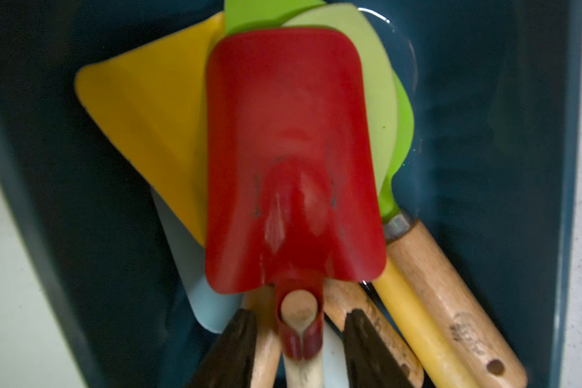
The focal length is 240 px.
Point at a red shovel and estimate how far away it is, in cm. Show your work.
Position in the image: (295, 223)
Opposite edges: (208, 194), (376, 194)
Apparent size = 376 - 208 = 168 px
Real size ≈ 6.1 cm
Distance = focal length · real size / apparent size = 240 · 6.1 / 168 = 8.7 cm
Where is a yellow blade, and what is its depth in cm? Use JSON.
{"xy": [139, 92], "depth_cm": 8.4}
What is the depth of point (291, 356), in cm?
7.8
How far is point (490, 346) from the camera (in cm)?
10.6
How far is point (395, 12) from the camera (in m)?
0.113
